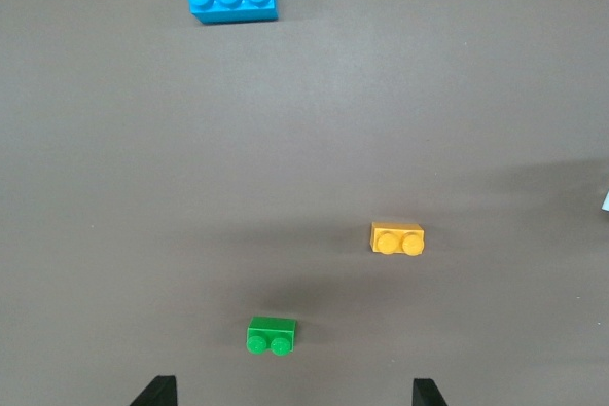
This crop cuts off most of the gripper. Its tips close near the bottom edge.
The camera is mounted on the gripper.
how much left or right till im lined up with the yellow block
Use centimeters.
10.3 right
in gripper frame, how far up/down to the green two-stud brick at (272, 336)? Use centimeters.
10.4 down
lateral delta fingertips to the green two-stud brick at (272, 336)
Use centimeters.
5.7 left
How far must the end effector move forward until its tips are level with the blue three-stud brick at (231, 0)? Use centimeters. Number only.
28.7
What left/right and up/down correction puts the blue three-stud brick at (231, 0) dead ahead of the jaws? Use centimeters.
8.7 left; 29.1 up
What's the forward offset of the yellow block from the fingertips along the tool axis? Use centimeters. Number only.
33.4
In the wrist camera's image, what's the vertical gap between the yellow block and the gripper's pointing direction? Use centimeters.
2.9 up
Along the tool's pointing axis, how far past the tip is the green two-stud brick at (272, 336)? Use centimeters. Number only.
35.9
